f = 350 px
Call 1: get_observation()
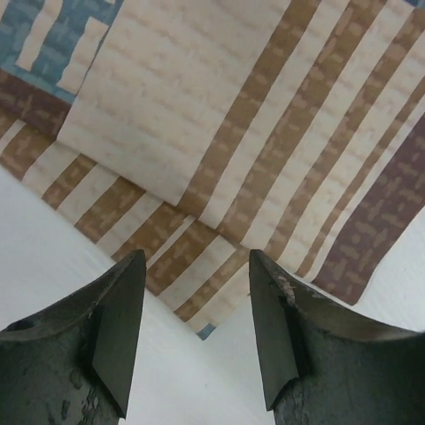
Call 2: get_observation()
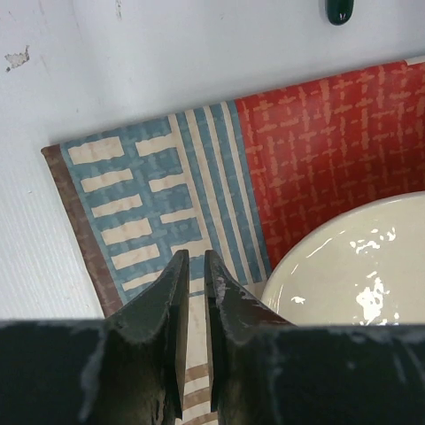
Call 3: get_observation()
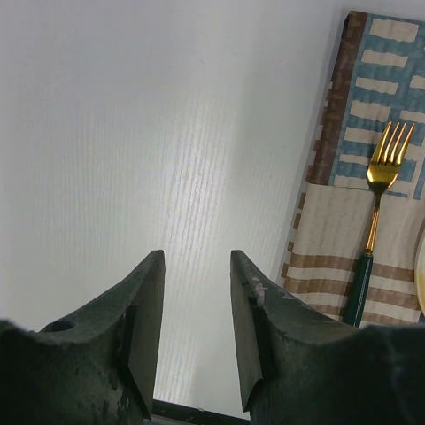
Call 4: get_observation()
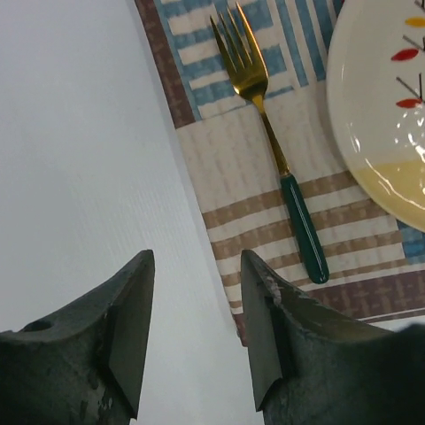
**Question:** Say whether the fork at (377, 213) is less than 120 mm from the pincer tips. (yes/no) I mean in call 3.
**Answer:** no

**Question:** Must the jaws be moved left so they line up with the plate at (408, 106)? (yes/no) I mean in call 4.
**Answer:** no

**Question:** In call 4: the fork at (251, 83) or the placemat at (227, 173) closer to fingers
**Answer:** placemat

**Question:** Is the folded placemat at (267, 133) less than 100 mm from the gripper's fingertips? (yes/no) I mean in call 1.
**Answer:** yes

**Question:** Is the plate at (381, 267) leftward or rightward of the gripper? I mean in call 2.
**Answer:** right

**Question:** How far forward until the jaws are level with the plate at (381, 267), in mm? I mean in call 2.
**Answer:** 39

